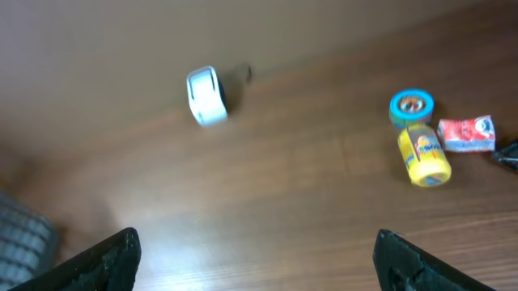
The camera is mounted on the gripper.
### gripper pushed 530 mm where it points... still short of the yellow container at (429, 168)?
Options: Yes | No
No

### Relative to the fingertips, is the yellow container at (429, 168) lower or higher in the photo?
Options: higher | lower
higher

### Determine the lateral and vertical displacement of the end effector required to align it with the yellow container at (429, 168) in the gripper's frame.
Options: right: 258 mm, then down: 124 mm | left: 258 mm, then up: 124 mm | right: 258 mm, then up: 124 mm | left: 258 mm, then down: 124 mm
right: 258 mm, then down: 124 mm

